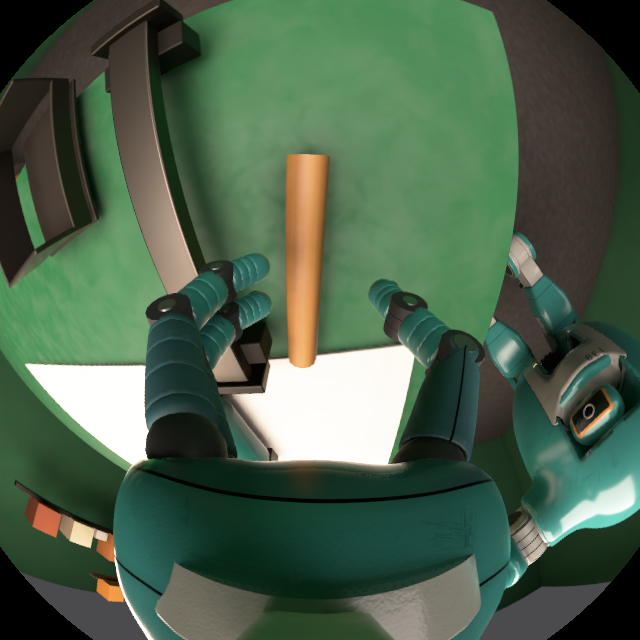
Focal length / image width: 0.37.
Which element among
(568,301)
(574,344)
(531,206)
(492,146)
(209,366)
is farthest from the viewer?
(531,206)

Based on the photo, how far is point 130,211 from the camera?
150 millimetres

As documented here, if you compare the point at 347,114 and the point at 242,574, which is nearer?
the point at 242,574

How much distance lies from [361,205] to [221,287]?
0.400 ft

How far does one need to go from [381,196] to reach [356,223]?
29 mm

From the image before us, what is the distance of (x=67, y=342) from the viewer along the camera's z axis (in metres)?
0.256

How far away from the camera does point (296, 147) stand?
0.439 ft

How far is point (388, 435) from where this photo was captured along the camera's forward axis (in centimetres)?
36.2

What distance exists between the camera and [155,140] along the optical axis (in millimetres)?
82

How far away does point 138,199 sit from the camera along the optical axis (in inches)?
4.02

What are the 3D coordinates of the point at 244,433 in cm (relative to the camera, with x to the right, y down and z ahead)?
(-10.5, 15.7, 29.1)

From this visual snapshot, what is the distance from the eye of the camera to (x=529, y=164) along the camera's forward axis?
0.607 meters

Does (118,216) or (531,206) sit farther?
(531,206)

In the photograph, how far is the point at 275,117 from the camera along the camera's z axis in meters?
0.119

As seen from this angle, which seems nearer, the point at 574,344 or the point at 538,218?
the point at 574,344

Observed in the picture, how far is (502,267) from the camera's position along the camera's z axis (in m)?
0.183

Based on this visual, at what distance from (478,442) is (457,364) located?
346.8cm

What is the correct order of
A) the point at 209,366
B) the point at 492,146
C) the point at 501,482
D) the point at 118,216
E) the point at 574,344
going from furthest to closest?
the point at 501,482, the point at 574,344, the point at 118,216, the point at 492,146, the point at 209,366

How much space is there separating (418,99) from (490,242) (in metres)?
0.138

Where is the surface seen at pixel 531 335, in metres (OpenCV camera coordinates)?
(1.529, 0.112, 1.223)

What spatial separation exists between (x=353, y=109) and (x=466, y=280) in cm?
17.7

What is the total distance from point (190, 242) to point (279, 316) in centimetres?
11.3

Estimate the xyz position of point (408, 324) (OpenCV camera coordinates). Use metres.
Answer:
(0.038, 0.002, 0.096)
